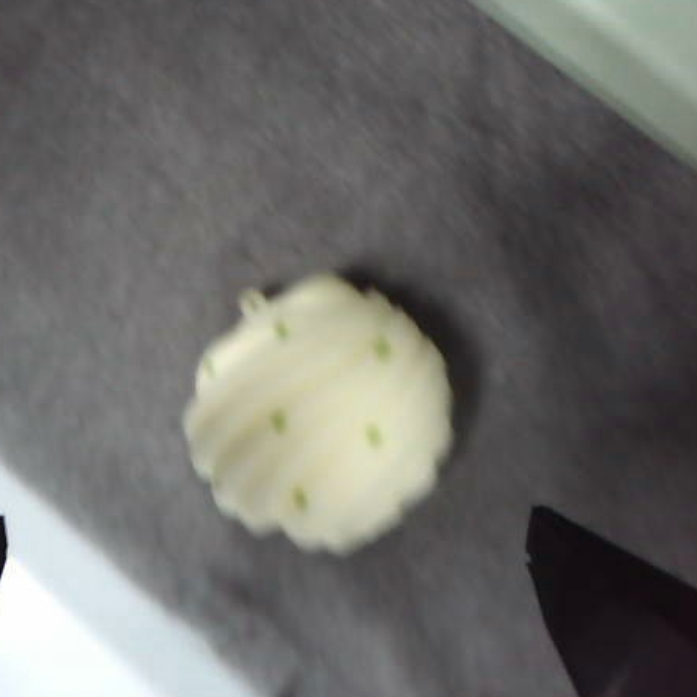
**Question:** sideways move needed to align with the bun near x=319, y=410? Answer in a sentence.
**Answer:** The side offset from the fingertips to the bun near x=319, y=410 works out to 1.0 cm right.

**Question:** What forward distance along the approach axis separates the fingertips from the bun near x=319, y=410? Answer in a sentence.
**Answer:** Only counting the approach direction, the bun near x=319, y=410 is forward of the fingertip plane by 2.7 cm.

